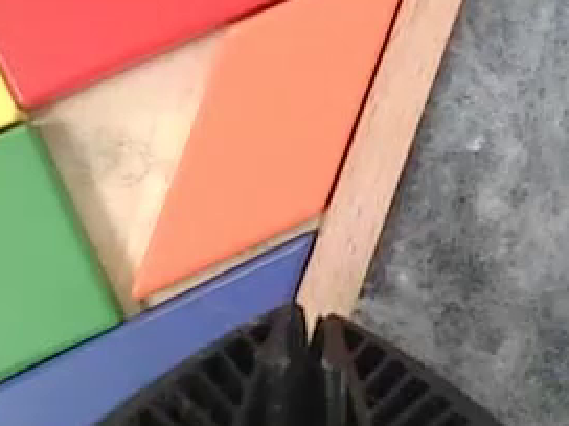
(1) How far from the camera would you say the point at (469, 159) is?
Solution: 169 mm
(2) Determine whether the point at (293, 333) is positioned at a distance of less than 60 mm from the camera.
Solution: no
(3) What distance separates the tray at pixel (438, 1) from the camera?
Solution: 160 mm
(4) I'm trying to figure out if the point at (80, 186) or the point at (226, 376) is closer to the camera. Which?
Solution: the point at (226, 376)
